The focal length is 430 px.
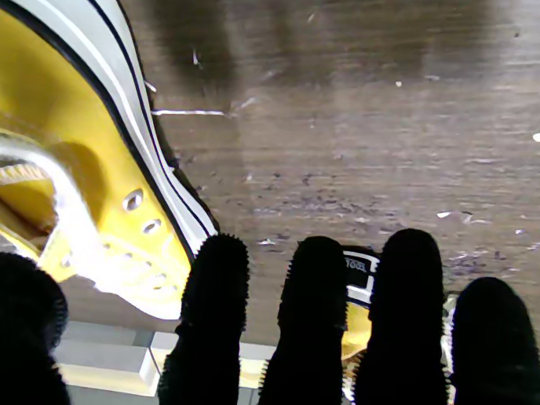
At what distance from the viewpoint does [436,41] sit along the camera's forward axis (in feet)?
0.430

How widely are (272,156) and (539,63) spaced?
10.6cm

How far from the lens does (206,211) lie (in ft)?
0.847

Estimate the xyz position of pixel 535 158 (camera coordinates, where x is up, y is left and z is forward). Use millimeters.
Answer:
(17, -104, 167)

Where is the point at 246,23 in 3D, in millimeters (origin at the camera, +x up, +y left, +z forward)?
(54, 7, 139)

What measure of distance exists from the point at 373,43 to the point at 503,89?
4.6 centimetres

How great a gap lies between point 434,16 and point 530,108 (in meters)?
0.051

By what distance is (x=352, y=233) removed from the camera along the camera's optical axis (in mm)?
252

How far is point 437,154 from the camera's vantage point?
176 mm

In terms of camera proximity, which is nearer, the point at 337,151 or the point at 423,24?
the point at 423,24

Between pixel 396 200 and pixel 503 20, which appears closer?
pixel 503 20

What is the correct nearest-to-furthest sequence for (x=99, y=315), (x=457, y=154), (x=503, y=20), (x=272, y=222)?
1. (x=503, y=20)
2. (x=457, y=154)
3. (x=272, y=222)
4. (x=99, y=315)

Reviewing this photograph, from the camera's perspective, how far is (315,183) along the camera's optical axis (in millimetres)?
210

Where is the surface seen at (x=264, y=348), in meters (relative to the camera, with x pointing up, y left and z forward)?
(-0.193, 0.008, 0.548)

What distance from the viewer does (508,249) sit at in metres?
0.235

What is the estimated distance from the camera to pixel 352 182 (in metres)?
0.205

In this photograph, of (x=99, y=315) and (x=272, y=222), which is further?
(x=99, y=315)

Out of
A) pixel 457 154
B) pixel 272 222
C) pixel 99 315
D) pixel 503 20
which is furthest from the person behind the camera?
pixel 99 315

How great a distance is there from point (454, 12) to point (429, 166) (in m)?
0.074

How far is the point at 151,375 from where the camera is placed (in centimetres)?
56.5

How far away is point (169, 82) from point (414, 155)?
102mm

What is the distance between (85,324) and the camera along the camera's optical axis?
0.634 meters
